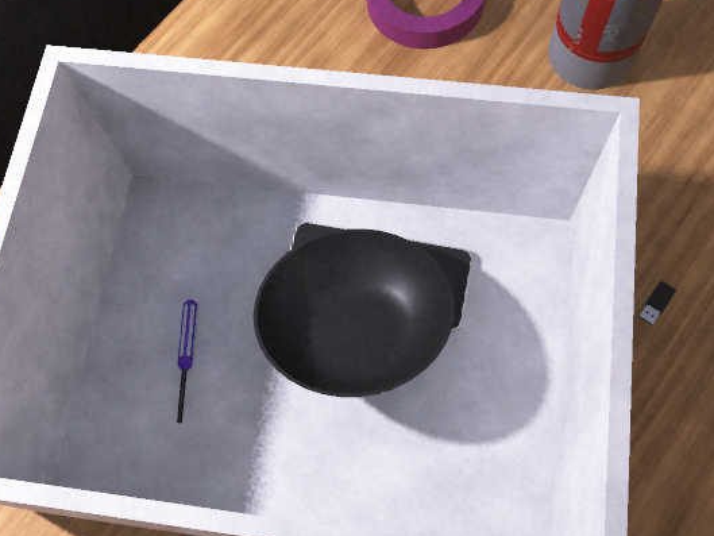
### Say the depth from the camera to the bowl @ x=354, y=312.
64.7 cm.

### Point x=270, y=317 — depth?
62.2 cm.

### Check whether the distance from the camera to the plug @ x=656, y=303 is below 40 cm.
Nope.

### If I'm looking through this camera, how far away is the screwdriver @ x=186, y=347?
64.8 cm.

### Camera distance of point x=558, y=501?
58.4 cm.

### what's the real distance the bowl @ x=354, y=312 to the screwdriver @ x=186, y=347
13.5 cm.

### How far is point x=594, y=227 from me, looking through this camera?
56.9 cm.

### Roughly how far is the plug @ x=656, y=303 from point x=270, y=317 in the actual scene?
30.3 cm.

